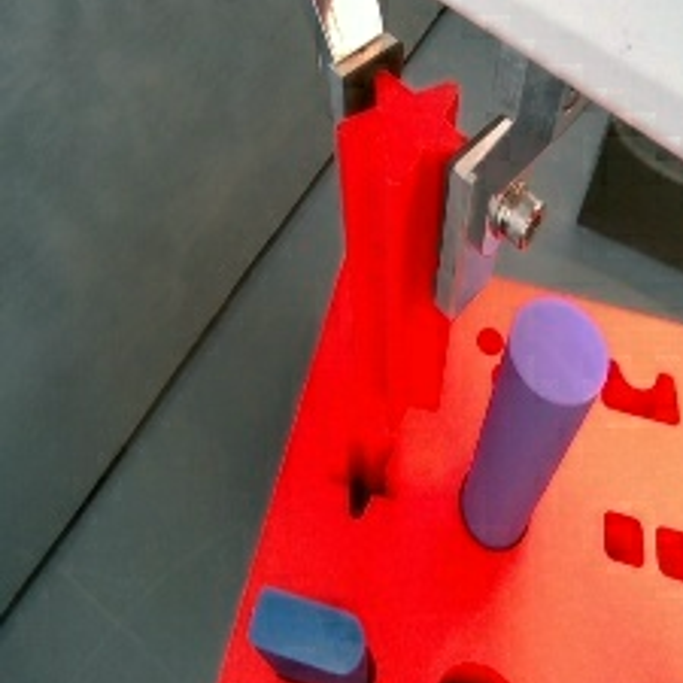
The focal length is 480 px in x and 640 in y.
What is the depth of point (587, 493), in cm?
23.8
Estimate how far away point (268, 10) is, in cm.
38.5
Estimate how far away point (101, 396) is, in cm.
28.9
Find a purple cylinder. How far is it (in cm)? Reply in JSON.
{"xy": [529, 423], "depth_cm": 15.6}
